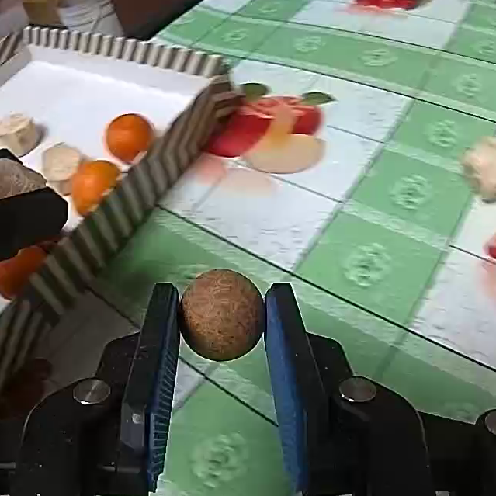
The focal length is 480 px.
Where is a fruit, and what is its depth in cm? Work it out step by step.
Position in the image: (221, 317)
Endpoints: (221, 269), (221, 362)
Size in pixels = 362 - 269 = 93 px
True size ≈ 2.3 cm
Distance = focal length × true size / size in pixels = 480 × 2.3 / 93 = 11.9 cm
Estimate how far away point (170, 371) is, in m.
0.10
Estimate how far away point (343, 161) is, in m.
0.25
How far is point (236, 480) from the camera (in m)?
0.15
